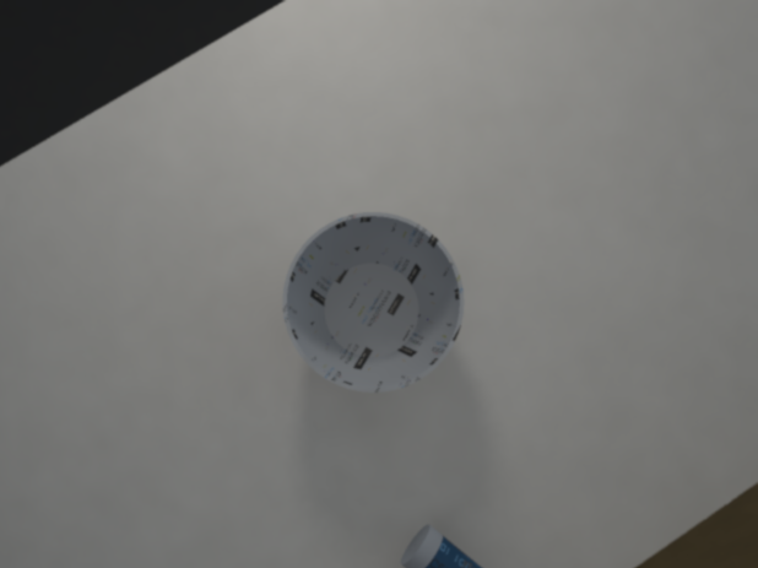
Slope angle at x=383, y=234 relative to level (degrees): 70°
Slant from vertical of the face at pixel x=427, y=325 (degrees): 30°
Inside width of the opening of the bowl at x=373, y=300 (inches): 6.0 in
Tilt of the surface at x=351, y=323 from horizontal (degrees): 0°
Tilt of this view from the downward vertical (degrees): 8°
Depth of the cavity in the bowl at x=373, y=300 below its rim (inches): 3.1 in
